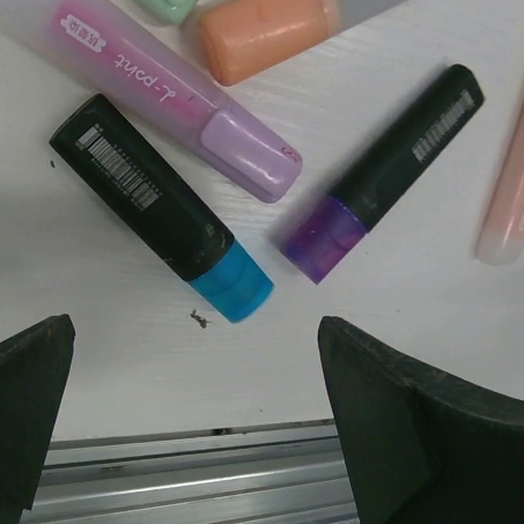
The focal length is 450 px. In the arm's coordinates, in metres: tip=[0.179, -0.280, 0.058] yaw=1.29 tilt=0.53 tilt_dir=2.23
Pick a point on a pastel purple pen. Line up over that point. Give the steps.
Pastel purple pen: at (76, 29)
Where the gripper would land: (162, 267)
Offset right in the picture: about -0.023 m
Offset up in the picture: about 0.087 m
Picture right, in the arm's axes = (cos(yaw), sin(yaw)) = (cos(1.29), sin(1.29)) = (0.277, 0.961)
Picture up, in the arm's axes = (-sin(yaw), cos(yaw)) = (-0.961, 0.277)
Move = offset right * picture right + offset up * picture up = -0.023 * (0.277, 0.961) + 0.087 * (-0.961, 0.277) = (-0.090, 0.002) m
New position = tip + move = (0.179, -0.280) + (-0.090, 0.002) = (0.089, -0.278) m
Length of the move = sqrt((-0.090)^2 + 0.002^2) = 0.090 m
Already lined up (within 0.02 m)? 0.090 >= 0.02, so no
